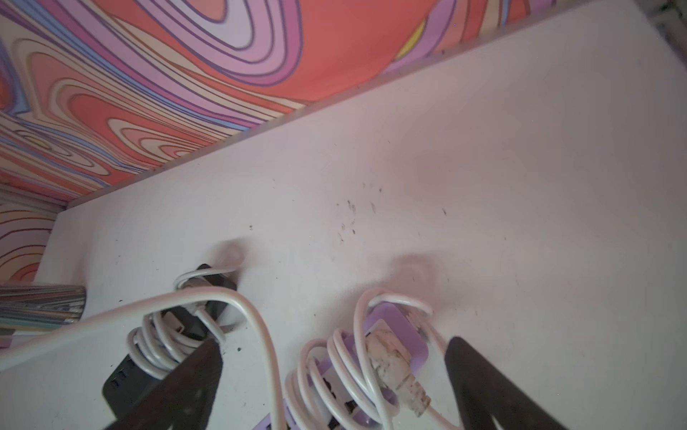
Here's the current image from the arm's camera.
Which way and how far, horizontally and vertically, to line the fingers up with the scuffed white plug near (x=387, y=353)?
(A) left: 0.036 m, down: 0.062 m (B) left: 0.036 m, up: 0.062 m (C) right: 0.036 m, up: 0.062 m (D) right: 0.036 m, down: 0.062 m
(D)
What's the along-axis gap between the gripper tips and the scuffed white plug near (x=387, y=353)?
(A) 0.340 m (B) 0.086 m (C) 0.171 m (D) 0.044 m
(D)
